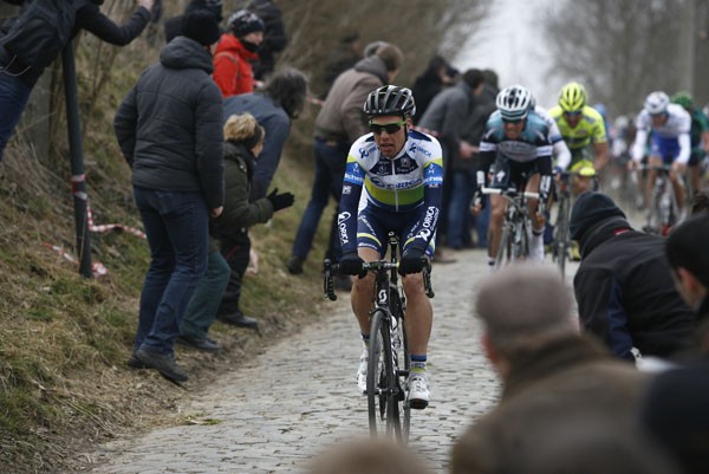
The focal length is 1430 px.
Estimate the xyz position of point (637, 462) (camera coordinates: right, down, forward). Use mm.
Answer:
(639, 510, 3232)

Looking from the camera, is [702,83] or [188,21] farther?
[702,83]

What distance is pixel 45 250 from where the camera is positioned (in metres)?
11.2

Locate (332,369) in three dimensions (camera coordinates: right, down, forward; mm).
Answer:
(-165, 997, 10781)

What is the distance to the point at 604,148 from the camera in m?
16.2

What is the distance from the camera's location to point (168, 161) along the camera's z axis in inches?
377

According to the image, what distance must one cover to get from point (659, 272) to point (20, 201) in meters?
6.99

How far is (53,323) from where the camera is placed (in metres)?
9.61

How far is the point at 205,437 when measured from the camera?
8367 millimetres

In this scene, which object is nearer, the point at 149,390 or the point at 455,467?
the point at 455,467

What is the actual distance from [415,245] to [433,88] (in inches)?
458

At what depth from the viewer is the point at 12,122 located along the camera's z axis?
977 cm

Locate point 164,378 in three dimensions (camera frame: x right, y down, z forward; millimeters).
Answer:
(-1311, 980, 9891)

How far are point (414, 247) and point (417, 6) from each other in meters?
18.1

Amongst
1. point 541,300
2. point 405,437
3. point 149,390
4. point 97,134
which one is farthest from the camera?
point 97,134

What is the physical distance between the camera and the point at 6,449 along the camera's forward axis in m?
7.44

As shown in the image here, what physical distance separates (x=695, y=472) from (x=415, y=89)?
1646 cm

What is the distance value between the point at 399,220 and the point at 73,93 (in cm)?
347

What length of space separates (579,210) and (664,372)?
3445 millimetres

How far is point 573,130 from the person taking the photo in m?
16.1

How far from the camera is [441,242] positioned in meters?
20.3

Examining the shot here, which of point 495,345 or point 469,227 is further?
point 469,227

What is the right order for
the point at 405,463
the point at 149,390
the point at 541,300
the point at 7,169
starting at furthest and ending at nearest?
the point at 7,169 → the point at 149,390 → the point at 541,300 → the point at 405,463
